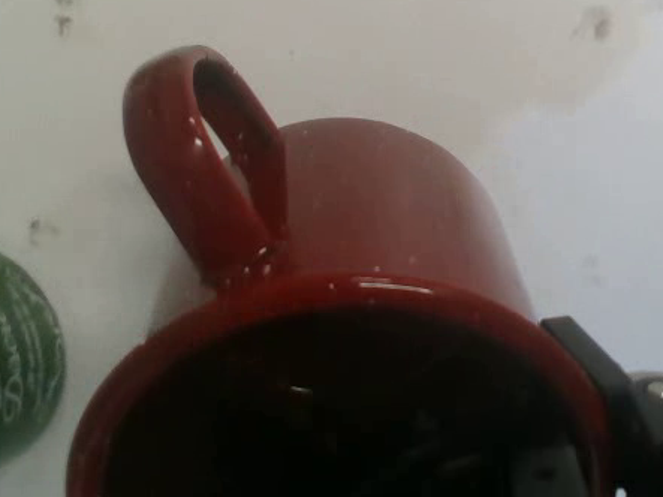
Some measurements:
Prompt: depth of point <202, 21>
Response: 306 millimeters

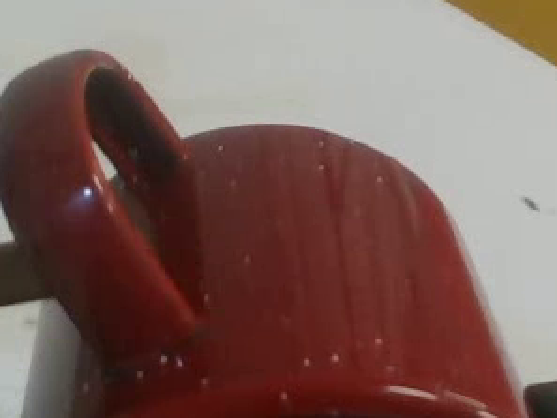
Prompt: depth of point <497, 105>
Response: 502 millimeters

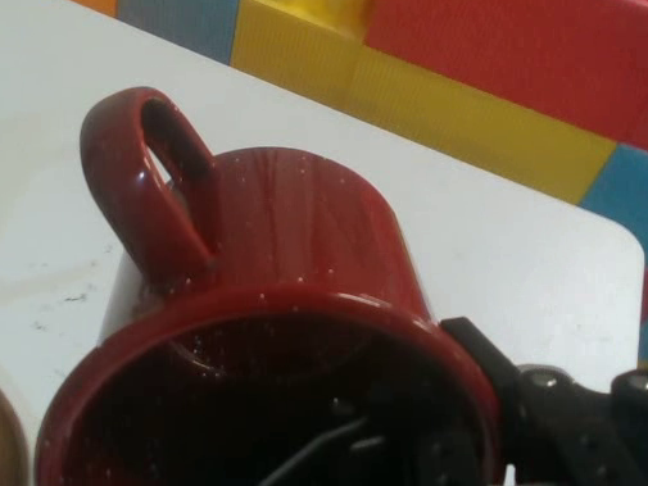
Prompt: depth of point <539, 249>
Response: 560 millimeters

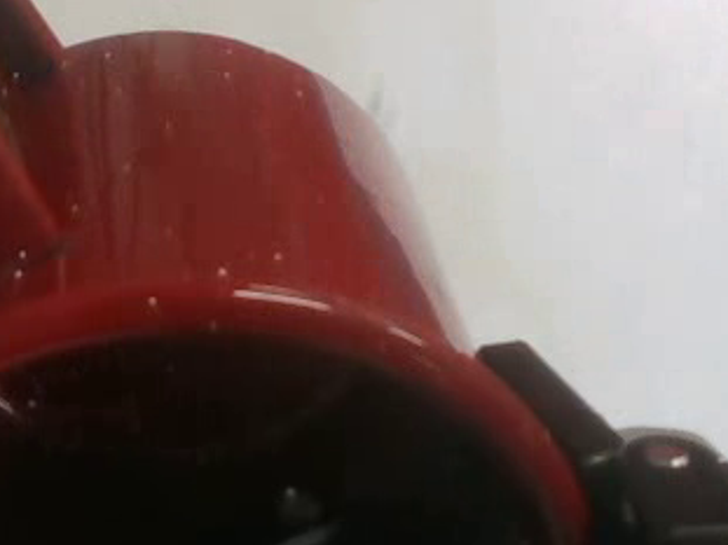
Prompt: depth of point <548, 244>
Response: 484 millimeters

